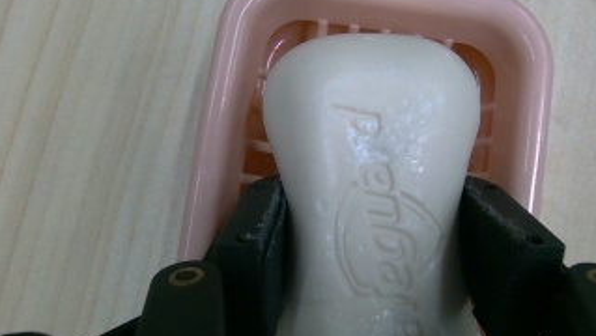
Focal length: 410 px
**Question:** Not the pixel distance, the real one: how far is the spot at pixel <55, 299> from the spot at pixel <303, 329> (cm)?
**Answer:** Close to 9.9 cm.

**Question:** Not the pixel distance, the real one: how far is the spot at pixel <415, 279> from the spot at pixel <174, 299> (cm)?
**Answer:** Close to 4.1 cm.

**Question:** Not the pixel distance, the real one: how far is the spot at pixel <135, 112> from the spot at pixel <30, 92> (cm)?
**Answer:** Close to 3.5 cm.

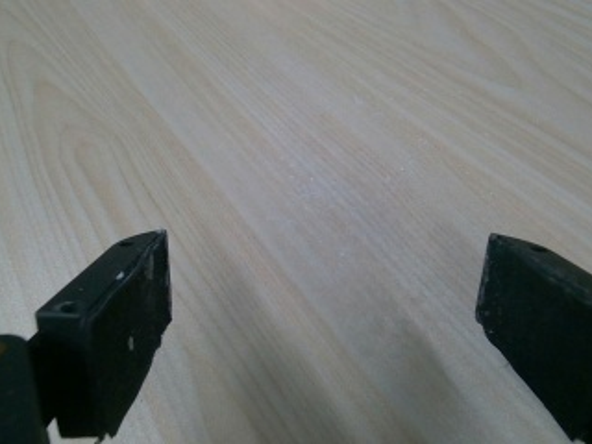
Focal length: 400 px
**Question:** Not the pixel distance, the real one: how far is the spot at pixel <241, 411> from the spot at pixel <389, 113> (cm)?
**Answer:** Close to 12.7 cm.

**Question:** Not the pixel distance, the real one: how far is the spot at pixel <74, 291> from the spot at pixel <276, 189> (cm)?
**Answer:** Close to 9.5 cm.

**Question:** Not the pixel distance, the real one: how far is the spot at pixel <128, 158> from the spot at pixel <156, 383> (cm)?
**Answer:** Close to 9.1 cm.

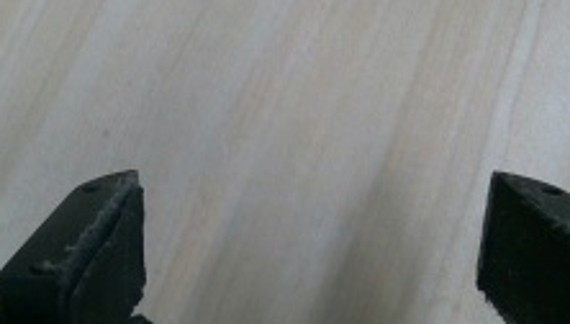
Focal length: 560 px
**Question:** Not the pixel distance, the real one: how far is the spot at pixel <191, 266> from the spot at pixel <566, 129> (cm)?
**Answer:** Close to 10.1 cm.

**Question:** Not the pixel distance, the real one: how far is the spot at pixel <6, 219> from the spot at pixel <165, 268> (cm)?
**Answer:** Close to 4.1 cm.

**Question:** Not the pixel distance, the real one: how far is the spot at pixel <255, 104> from the spot at pixel <242, 217> (cm)?
**Answer:** Close to 2.9 cm.

